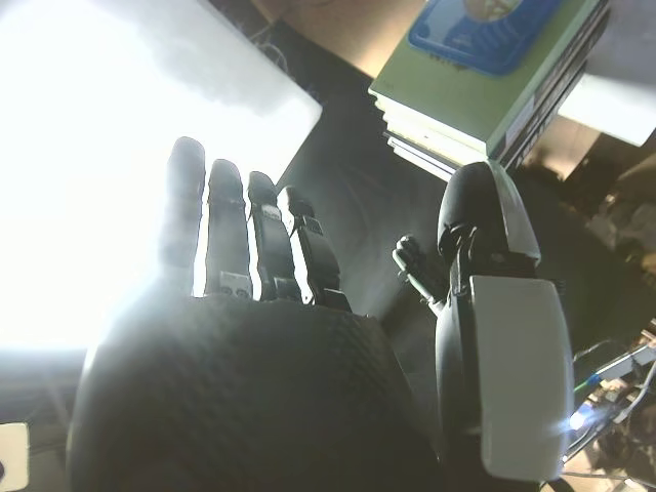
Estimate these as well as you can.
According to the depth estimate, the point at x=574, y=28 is 34 centimetres from the camera.
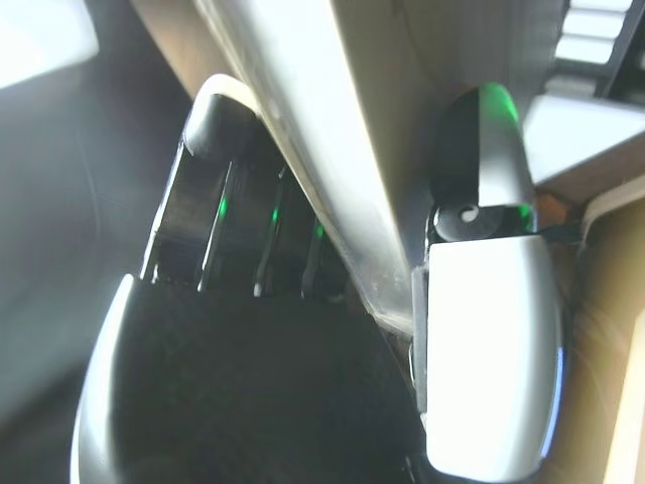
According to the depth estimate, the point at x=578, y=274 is 85 centimetres from the camera.
